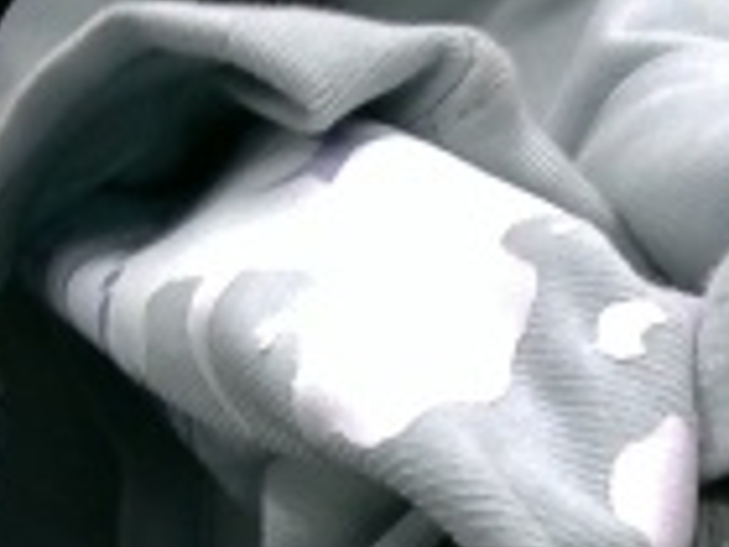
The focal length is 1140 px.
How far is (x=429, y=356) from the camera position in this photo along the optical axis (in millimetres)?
89

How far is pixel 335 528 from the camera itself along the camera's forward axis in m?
0.103

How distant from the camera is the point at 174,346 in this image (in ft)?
0.346

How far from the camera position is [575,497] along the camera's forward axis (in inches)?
3.15

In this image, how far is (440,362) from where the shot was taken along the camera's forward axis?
8.8 cm

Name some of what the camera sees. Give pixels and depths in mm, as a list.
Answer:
- grey garment [471,346]: 89 mm

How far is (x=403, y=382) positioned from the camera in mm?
86
